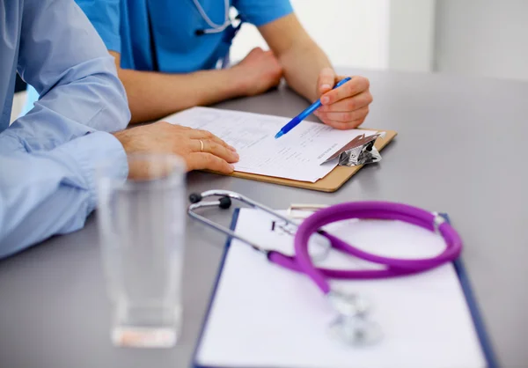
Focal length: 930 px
larger camera distance the clear drinking glass @ (143,247) or the white paper form @ (271,150): the white paper form
the clear drinking glass @ (143,247) width across: 0.073m
the white paper form @ (271,150) maximum length: 0.296m
